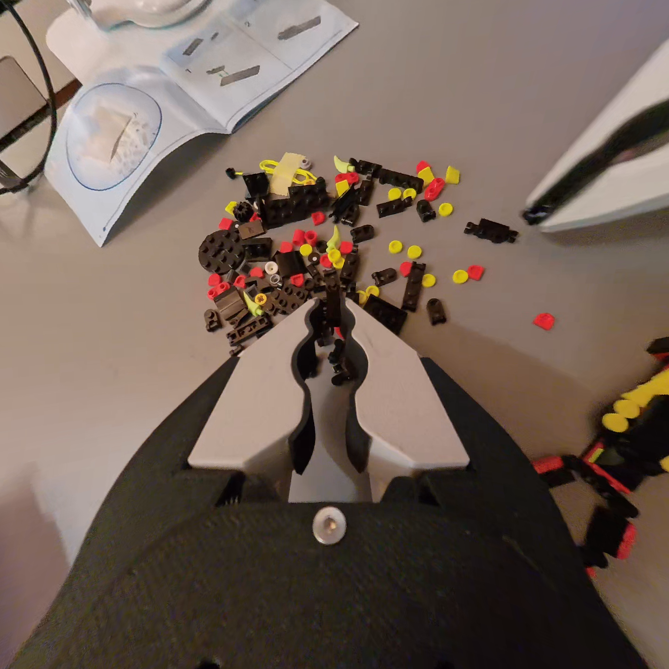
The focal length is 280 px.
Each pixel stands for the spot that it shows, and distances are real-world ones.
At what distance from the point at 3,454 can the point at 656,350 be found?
1.222 ft

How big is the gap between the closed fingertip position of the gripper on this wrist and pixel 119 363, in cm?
14.5

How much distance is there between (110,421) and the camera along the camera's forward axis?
17.2 cm

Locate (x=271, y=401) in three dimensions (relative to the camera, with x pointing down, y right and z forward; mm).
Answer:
(19, -18, 80)

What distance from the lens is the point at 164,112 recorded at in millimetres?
203

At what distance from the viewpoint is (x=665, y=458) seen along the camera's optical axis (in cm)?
11.8

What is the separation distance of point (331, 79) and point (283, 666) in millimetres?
295

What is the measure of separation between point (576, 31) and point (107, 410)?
39.8 cm

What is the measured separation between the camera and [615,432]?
0.124m

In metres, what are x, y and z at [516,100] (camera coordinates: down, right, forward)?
(-0.155, 0.121, 0.186)

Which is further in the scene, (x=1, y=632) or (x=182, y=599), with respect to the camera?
(x=1, y=632)

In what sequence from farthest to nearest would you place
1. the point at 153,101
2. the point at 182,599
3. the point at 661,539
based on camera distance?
the point at 153,101
the point at 661,539
the point at 182,599

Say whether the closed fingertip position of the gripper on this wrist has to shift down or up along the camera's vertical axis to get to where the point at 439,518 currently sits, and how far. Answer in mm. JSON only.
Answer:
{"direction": "down", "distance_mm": 48}

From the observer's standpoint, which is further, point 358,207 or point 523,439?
point 358,207

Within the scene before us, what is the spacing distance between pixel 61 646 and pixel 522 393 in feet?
0.563

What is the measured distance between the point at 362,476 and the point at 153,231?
0.215 metres

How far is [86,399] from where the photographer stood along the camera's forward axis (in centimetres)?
17.8

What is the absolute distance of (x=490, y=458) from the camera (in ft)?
0.215

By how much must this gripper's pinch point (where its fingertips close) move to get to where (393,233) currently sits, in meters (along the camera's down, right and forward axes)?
(-0.049, 0.037, 0.023)

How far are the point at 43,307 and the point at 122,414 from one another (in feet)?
0.348

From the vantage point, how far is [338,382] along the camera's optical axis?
15.2 cm

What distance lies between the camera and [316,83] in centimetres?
21.4

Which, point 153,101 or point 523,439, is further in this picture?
point 153,101

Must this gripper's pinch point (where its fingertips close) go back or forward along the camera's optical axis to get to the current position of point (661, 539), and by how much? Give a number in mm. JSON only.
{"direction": "back", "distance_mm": 30}

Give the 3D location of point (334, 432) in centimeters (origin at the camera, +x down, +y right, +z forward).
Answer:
(5.3, 0.0, 15.3)

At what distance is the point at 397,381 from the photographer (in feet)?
0.287

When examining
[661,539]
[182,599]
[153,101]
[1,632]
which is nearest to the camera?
[182,599]
